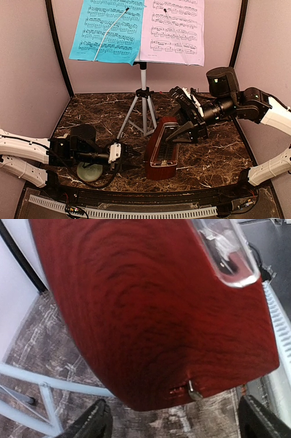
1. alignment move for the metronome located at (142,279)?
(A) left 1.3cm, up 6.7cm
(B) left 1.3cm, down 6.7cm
(A)
